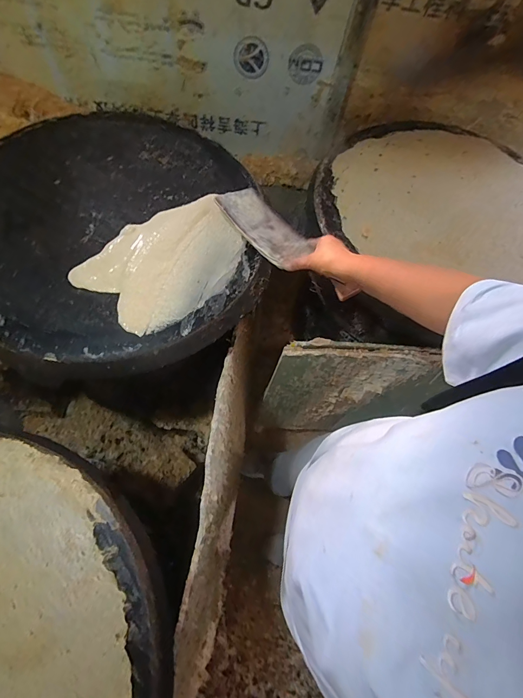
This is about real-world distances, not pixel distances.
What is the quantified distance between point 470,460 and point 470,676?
4.44 inches

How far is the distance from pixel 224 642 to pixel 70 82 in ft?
5.080

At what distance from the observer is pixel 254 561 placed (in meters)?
1.053

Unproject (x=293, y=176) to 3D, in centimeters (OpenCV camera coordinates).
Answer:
(10.3, -56.1, 111.7)

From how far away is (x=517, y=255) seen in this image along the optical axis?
69.9 centimetres

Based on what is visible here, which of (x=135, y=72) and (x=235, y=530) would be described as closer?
(x=135, y=72)

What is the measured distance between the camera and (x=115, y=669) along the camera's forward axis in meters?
0.396

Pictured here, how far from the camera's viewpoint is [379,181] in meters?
0.779

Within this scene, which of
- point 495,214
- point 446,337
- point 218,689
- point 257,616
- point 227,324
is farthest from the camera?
point 257,616

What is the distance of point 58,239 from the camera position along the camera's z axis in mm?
617

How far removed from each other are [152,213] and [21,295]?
0.895 feet

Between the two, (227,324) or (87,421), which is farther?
(87,421)

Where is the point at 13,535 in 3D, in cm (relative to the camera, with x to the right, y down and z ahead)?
(-31.9, 24.0, 44.2)

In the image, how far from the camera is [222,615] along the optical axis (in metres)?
0.964

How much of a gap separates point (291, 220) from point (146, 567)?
1.143 m

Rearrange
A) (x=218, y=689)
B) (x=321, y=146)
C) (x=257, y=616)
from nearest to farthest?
(x=218, y=689) → (x=257, y=616) → (x=321, y=146)

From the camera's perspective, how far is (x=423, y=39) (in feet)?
2.864

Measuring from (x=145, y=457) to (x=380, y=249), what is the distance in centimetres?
79.4

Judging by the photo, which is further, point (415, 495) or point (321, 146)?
point (321, 146)

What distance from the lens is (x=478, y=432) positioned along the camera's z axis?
240 millimetres

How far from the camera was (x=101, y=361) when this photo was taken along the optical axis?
549mm

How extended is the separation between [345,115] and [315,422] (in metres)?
0.938

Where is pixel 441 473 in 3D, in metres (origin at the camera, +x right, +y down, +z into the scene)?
(0.128, 0.088, 0.243)
